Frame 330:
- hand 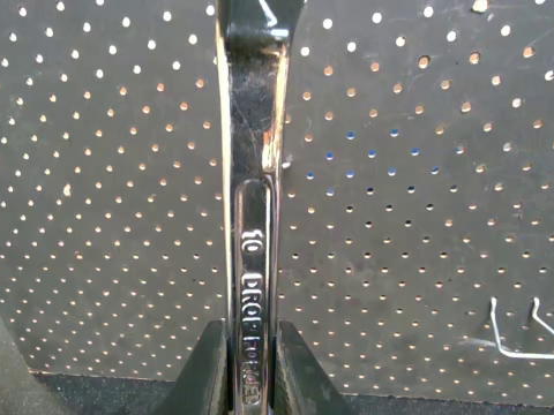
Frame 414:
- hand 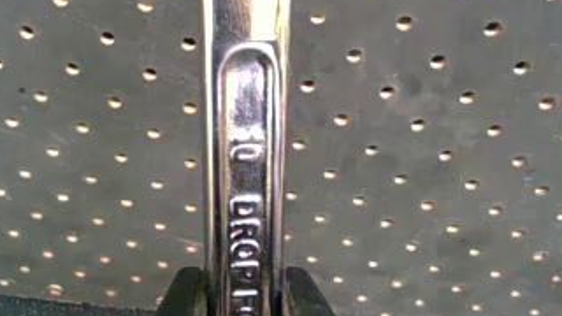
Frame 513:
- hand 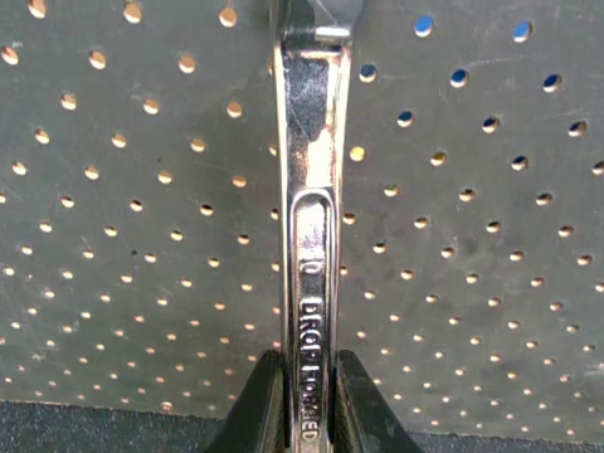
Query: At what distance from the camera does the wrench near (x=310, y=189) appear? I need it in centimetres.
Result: 7.2 cm
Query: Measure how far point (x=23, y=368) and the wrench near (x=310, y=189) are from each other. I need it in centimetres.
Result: 23.5 cm
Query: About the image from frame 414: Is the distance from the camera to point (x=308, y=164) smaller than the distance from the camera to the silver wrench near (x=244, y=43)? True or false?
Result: false
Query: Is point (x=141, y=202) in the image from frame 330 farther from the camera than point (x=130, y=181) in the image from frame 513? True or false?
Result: true
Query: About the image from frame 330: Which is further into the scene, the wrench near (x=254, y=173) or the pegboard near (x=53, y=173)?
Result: the pegboard
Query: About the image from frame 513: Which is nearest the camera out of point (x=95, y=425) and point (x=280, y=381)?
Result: point (x=280, y=381)
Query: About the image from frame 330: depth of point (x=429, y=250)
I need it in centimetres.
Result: 27.4 cm
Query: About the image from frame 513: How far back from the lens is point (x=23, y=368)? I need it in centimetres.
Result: 22.4 cm
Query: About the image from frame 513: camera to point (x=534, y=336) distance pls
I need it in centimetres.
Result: 18.4 cm
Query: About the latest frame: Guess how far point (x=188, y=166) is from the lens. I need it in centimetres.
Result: 13.8 cm
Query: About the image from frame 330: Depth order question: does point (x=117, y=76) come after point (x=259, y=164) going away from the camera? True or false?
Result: true
